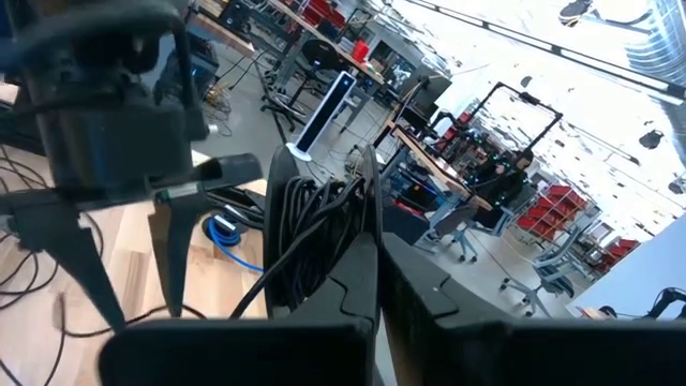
the point at x=264, y=158 camera distance ... 285.1 centimeters
foreground pick, the point at x=436, y=32 vs the point at x=44, y=356 ... The point at x=44, y=356
direct distance the point at x=185, y=113–the point at x=274, y=330 ... 18.5 centimeters
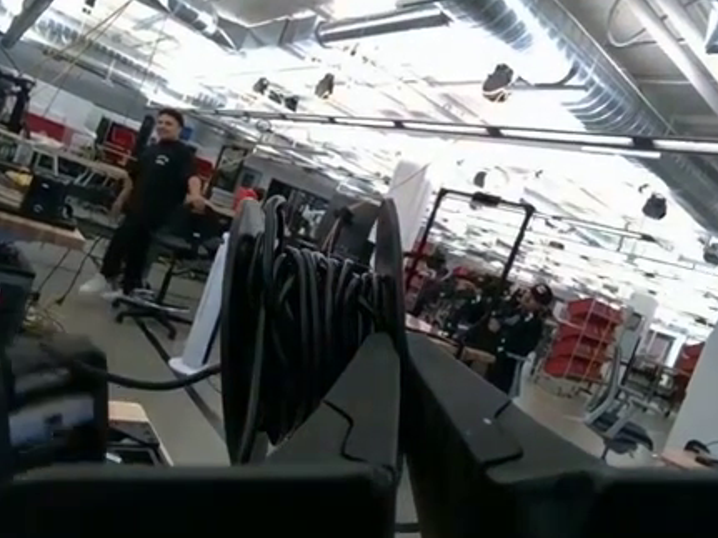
the point at x=382, y=167 camera distance ... 518.3 centimeters
foreground pick, the point at x=472, y=20 vs the point at x=155, y=290 ... The point at x=472, y=20
direct distance the point at x=305, y=147–the point at x=472, y=20 ... 249.1 centimeters
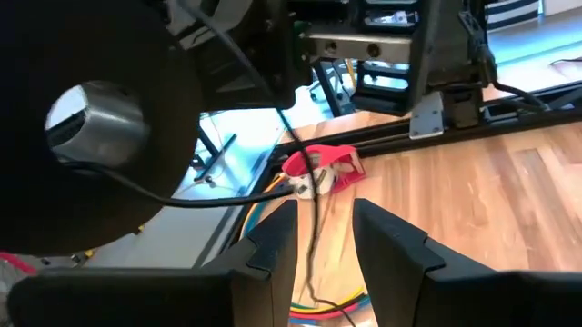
the dark round reel at pixel x=91, y=118 camera distance ... 8.5 centimeters
foreground pick, the point at x=98, y=263 vs the point at x=325, y=215 ... The point at x=325, y=215
direct distance the point at x=325, y=215–the dark round reel at pixel x=91, y=118 ... 40.2 centimeters
